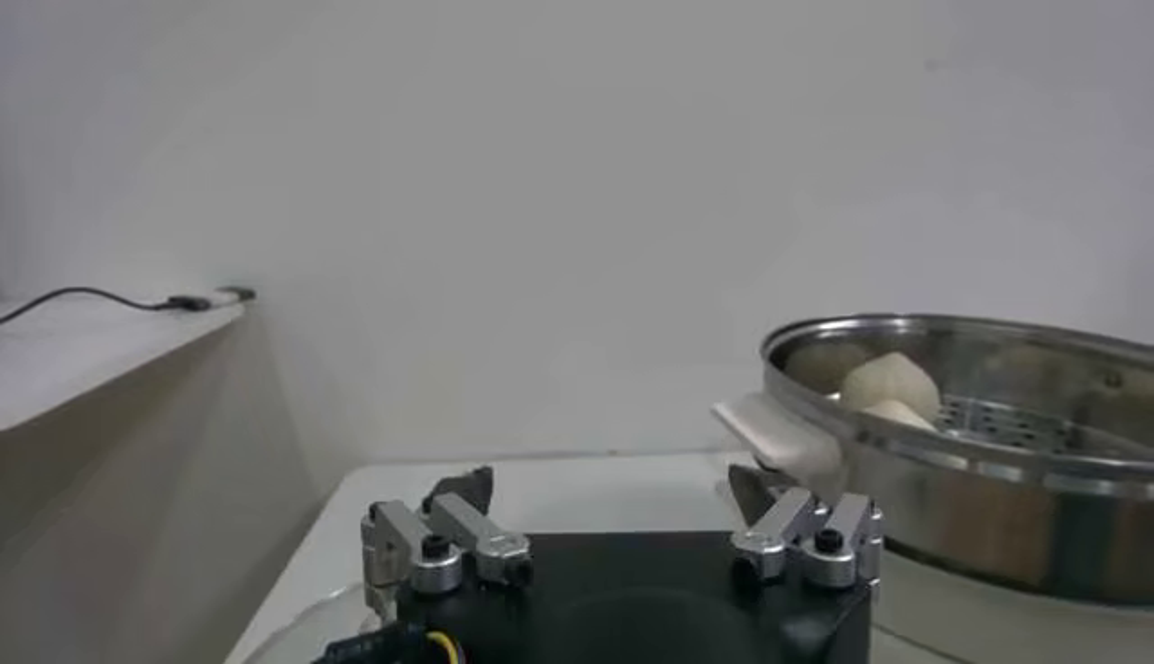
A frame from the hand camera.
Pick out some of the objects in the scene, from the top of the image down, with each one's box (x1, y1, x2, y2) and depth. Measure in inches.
- black usb cable: [0, 287, 256, 325], 26.3 in
- white shelf: [0, 298, 243, 431], 19.4 in
- stainless steel steamer pot: [757, 314, 1154, 604], 10.8 in

